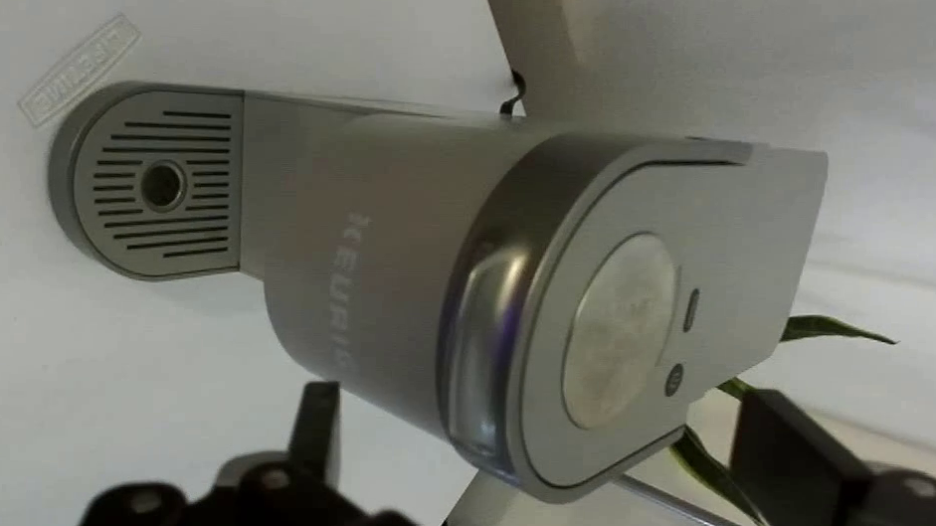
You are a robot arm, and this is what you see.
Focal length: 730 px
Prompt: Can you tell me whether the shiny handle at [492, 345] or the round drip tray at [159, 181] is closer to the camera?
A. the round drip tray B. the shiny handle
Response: B

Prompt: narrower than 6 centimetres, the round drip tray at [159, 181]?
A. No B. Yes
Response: A

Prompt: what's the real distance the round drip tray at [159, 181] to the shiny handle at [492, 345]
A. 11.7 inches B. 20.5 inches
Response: A

